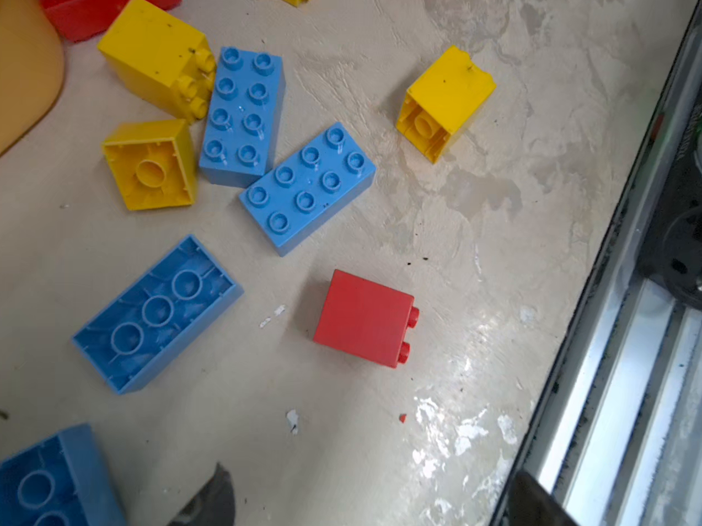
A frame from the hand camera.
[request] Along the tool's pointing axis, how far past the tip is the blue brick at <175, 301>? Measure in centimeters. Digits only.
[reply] 8.7
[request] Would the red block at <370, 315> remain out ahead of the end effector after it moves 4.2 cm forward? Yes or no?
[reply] Yes
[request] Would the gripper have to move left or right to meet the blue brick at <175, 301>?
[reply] left
